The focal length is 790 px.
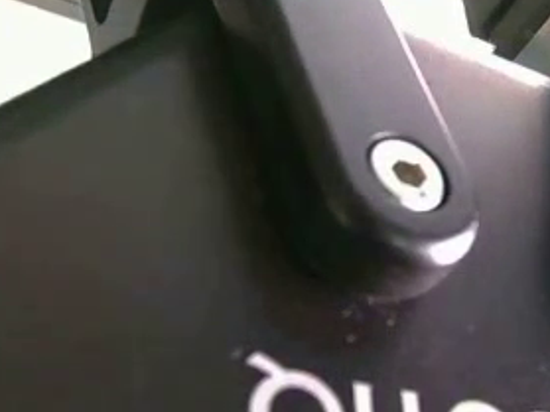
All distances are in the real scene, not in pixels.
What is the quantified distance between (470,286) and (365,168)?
0.058ft

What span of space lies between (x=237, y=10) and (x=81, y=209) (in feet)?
0.099

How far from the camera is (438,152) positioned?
7.9 centimetres

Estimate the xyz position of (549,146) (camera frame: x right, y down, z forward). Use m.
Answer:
(0.035, -0.008, 0.098)

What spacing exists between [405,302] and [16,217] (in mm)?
36

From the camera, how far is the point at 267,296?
0.233 feet

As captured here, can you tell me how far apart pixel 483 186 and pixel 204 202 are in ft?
0.110

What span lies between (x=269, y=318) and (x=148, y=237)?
13 mm

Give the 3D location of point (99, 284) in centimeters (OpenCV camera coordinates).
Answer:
(-1.4, 0.7, 6.7)

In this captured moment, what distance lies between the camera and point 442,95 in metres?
0.096

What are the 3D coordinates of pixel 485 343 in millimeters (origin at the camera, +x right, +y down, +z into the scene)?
(21, 14, 76)

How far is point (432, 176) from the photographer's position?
7.6 centimetres

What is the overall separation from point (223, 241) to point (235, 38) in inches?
1.00

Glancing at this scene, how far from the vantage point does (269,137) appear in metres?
0.079

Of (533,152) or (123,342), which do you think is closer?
(123,342)

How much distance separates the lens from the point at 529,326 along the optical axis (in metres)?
0.079

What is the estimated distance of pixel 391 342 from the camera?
72 mm

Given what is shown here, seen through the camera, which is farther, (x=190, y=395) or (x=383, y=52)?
(x=383, y=52)

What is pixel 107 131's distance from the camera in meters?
0.077

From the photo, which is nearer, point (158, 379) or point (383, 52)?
point (158, 379)

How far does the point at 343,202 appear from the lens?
7.0cm
